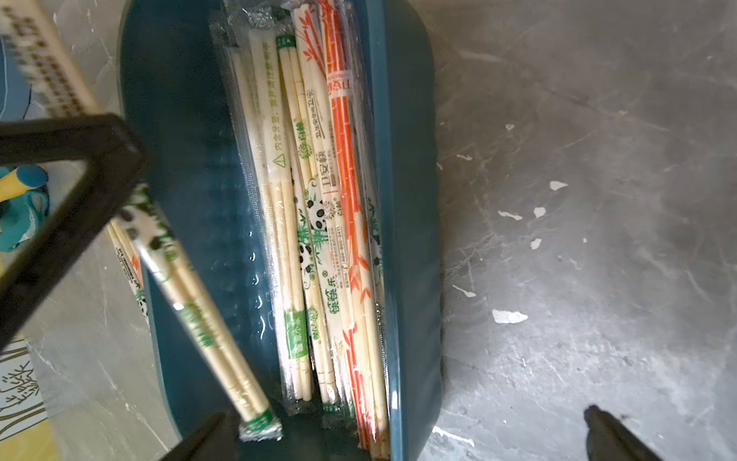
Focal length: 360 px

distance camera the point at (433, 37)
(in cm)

Around 16.7 cm.

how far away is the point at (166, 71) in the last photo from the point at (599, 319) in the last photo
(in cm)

The distance is about 24.2 cm.

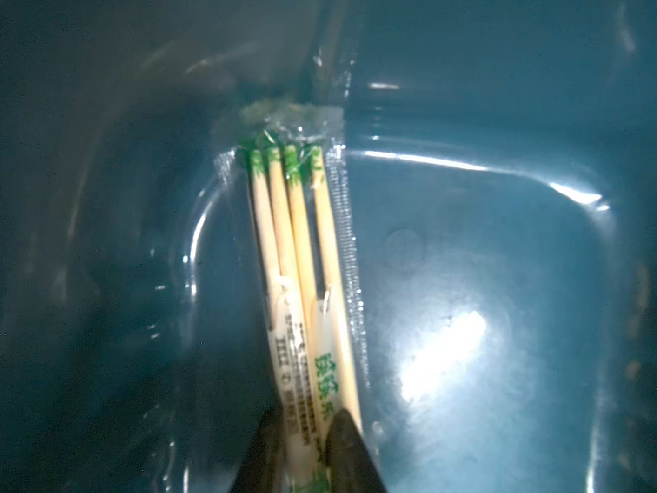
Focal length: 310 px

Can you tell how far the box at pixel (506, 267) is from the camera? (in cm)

Maybe 9.6 cm.

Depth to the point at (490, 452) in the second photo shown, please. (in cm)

Roughly 9.9 cm.

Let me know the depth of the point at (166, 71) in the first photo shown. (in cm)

The depth is 20.3 cm.

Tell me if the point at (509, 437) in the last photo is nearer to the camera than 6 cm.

No.

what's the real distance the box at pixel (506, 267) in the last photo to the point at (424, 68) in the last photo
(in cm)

Estimated: 5.7 cm.

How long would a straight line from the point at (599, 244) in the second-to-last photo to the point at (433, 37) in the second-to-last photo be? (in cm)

Roughly 11.3 cm.

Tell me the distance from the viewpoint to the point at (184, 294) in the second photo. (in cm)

It's roughly 8.7 cm from the lens.

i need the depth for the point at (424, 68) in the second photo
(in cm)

Its depth is about 8.3 cm.

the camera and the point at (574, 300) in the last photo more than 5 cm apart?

Yes.

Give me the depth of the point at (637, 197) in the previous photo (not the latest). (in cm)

It's roughly 13.2 cm from the lens.

